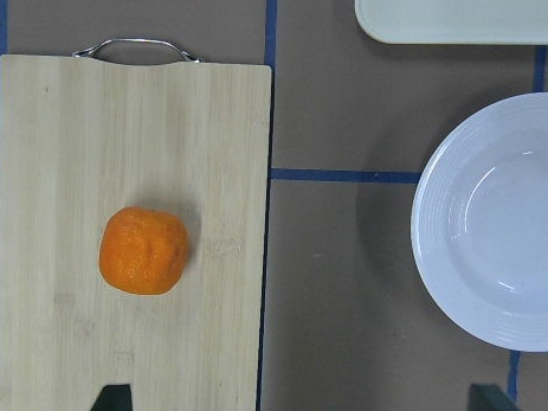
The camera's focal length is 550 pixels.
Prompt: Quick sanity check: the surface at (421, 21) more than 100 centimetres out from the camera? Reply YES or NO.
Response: NO.

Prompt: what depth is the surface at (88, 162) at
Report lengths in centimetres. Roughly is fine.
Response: ~49 centimetres.

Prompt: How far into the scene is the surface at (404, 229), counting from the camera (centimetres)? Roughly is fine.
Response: ~51 centimetres.

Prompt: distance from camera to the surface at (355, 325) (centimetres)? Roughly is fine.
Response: ~51 centimetres.

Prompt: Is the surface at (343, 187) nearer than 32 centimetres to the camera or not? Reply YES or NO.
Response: NO.

